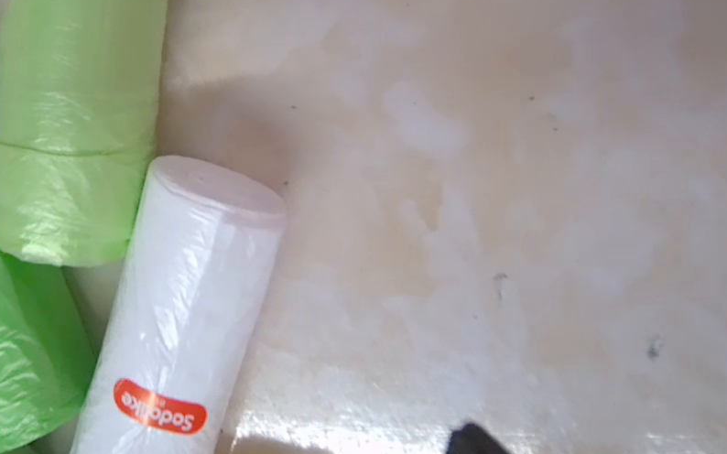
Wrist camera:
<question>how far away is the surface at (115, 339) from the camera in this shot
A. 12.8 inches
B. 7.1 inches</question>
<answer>B. 7.1 inches</answer>
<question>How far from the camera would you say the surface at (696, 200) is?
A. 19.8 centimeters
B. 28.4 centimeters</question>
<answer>A. 19.8 centimeters</answer>
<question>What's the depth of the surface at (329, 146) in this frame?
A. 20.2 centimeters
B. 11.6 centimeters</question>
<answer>A. 20.2 centimeters</answer>
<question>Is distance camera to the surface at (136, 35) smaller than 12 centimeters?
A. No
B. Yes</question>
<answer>A. No</answer>
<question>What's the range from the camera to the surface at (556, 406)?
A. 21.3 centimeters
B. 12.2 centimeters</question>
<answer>A. 21.3 centimeters</answer>
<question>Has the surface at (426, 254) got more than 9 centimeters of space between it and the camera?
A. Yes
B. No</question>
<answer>A. Yes</answer>
